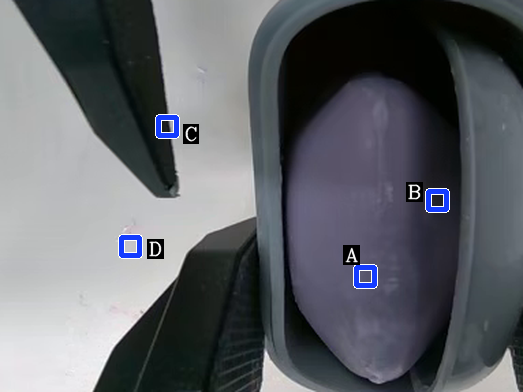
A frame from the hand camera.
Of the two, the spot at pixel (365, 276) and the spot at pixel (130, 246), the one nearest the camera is the spot at pixel (365, 276).
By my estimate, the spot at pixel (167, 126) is 7.8 centimetres from the camera.
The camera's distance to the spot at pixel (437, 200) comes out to 6.5 centimetres.
